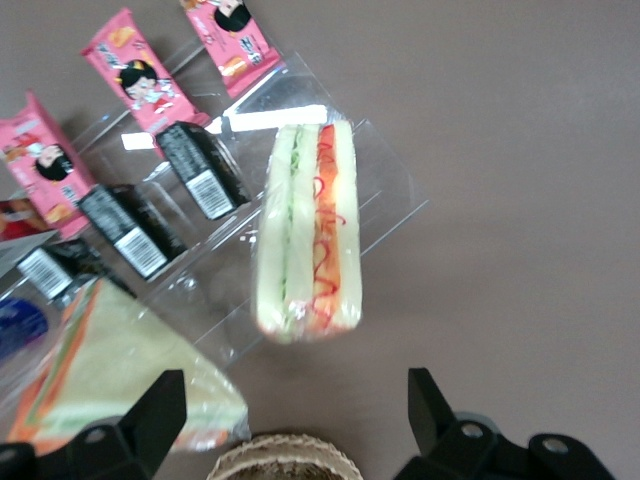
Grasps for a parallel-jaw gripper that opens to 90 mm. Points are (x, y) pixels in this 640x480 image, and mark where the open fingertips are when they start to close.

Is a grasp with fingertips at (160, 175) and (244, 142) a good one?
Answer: Yes

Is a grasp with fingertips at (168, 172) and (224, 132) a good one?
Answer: Yes

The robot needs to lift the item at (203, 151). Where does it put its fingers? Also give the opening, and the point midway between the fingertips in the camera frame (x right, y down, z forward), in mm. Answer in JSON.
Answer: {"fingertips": [[179, 190], [240, 153]], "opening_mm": 55, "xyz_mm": [-89, -53, 299]}

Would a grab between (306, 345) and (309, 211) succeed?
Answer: No

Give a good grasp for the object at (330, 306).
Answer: [[236, 268], [378, 249]]

